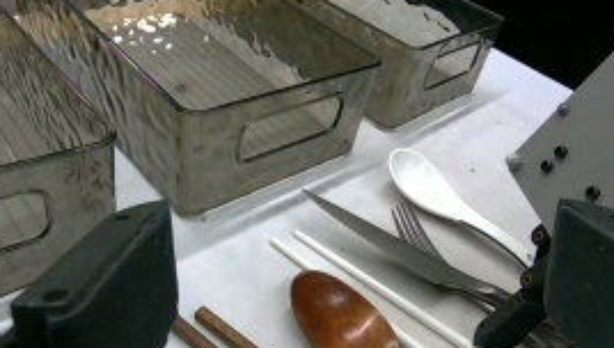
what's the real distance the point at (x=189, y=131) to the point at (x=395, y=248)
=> A string stretched from the point at (x=189, y=131) to the point at (x=395, y=248) would measure 13.3 centimetres.
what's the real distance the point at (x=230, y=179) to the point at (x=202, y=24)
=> A string stretched from the point at (x=230, y=179) to the point at (x=202, y=24) would measure 24.9 centimetres.
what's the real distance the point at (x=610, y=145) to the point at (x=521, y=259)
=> A string stretched from the point at (x=610, y=145) to the point at (x=521, y=259) would measure 16.4 centimetres.
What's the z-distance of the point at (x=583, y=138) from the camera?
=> From the viewpoint of this photo, the point at (x=583, y=138) is 17.6 centimetres away.
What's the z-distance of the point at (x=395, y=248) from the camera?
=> The camera is separated from the point at (x=395, y=248) by 28.7 centimetres.
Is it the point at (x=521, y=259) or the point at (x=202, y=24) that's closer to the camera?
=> The nearer to the camera, of the point at (x=521, y=259) and the point at (x=202, y=24), is the point at (x=521, y=259).
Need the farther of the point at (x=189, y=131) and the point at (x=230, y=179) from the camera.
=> Of the two, the point at (x=189, y=131) and the point at (x=230, y=179), the farther is the point at (x=230, y=179).
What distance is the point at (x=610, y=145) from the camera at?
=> The point at (x=610, y=145) lies at roughly 16.4 centimetres from the camera.
